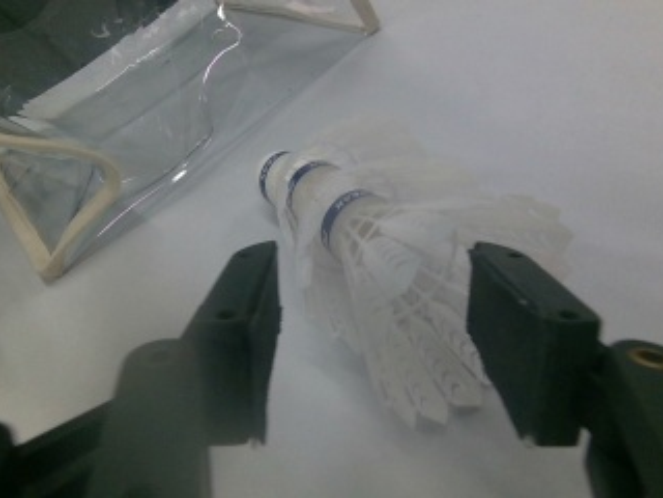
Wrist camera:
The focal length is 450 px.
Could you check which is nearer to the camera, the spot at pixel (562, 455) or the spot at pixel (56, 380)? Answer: spot at pixel (562, 455)
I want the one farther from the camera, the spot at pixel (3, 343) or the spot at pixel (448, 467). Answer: spot at pixel (3, 343)
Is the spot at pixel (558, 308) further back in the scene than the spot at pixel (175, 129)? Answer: no
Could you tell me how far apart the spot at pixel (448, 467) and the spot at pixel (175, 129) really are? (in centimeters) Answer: 25.8
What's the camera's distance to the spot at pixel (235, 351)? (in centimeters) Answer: 7.2
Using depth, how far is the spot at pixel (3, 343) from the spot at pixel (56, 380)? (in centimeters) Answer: 5.2
